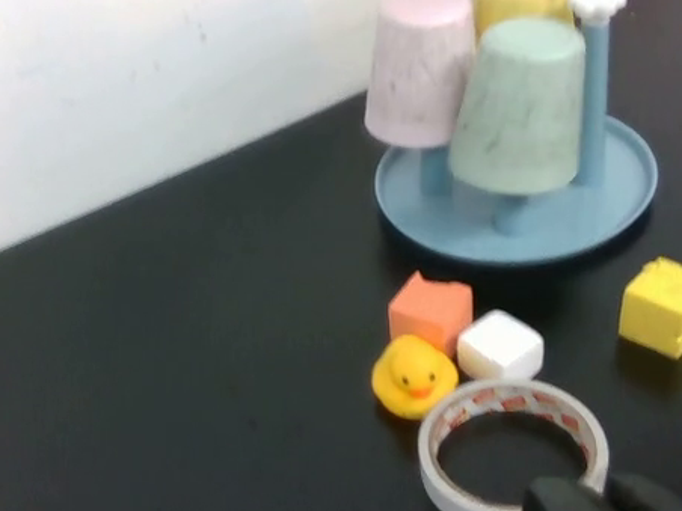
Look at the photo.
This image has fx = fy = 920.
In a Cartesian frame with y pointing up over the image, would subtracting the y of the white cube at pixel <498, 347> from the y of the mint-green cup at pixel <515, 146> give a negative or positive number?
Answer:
positive
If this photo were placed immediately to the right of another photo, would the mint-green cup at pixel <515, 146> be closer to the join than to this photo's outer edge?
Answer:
no
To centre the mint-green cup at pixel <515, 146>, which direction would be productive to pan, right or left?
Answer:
right
